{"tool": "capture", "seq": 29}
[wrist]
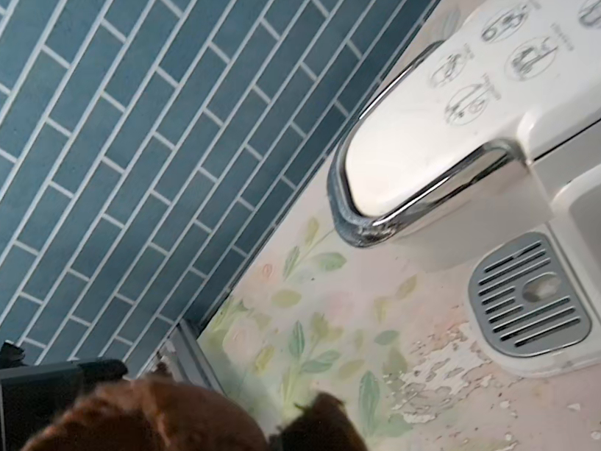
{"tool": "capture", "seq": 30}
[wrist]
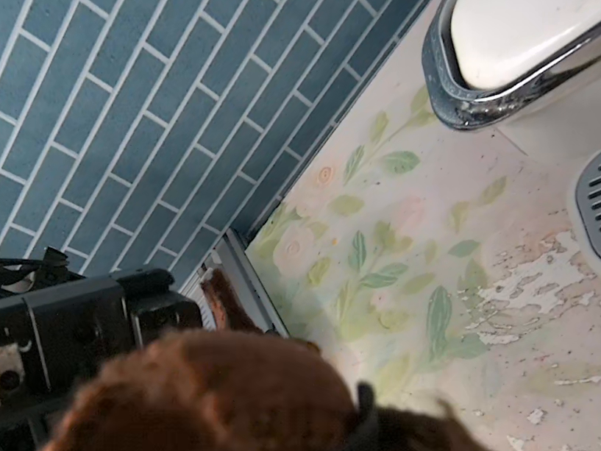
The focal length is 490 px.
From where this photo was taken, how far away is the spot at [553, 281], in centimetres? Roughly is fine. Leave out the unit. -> 44
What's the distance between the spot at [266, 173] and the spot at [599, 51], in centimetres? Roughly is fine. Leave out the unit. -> 54
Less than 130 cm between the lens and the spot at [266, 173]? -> Yes
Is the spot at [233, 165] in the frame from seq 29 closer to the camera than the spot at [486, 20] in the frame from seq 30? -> No
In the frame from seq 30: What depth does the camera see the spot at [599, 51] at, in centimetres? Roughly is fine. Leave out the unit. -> 24
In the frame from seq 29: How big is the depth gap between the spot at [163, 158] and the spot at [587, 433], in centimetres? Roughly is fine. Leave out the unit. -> 28
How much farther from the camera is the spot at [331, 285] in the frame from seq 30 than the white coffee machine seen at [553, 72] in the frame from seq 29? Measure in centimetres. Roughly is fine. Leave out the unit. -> 32
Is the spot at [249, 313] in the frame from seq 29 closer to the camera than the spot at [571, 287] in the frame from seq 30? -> No
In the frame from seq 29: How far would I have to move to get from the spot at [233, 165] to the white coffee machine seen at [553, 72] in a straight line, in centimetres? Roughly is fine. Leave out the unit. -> 51
